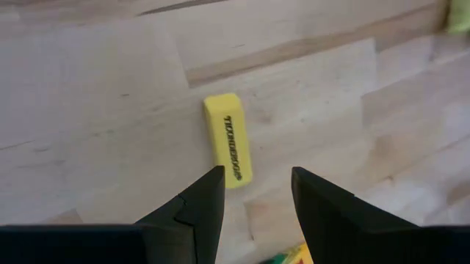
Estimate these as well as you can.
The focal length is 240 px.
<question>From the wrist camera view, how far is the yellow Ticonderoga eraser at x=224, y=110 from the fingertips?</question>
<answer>The yellow Ticonderoga eraser is located 53mm from the end effector's fingertips.</answer>
